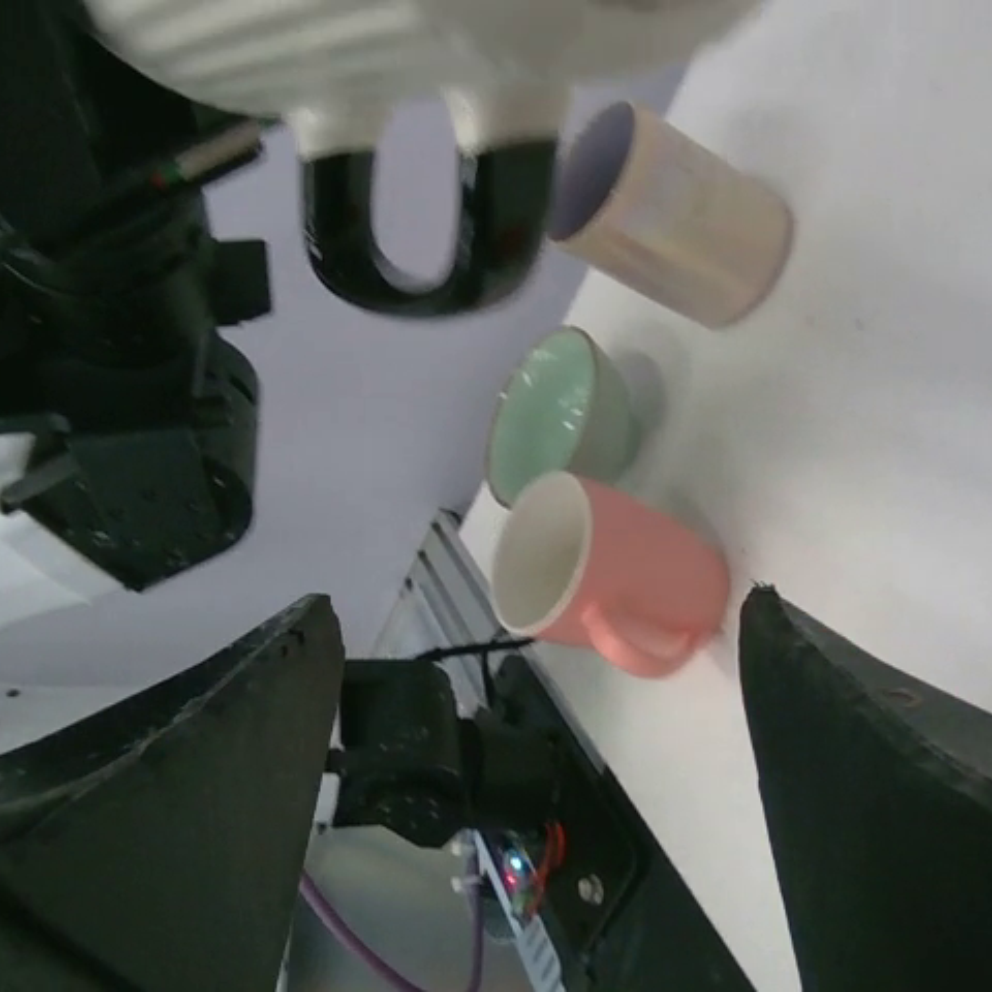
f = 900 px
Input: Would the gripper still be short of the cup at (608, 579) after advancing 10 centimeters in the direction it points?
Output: Yes
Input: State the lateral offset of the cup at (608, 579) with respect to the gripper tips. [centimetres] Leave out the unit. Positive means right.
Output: +2.9
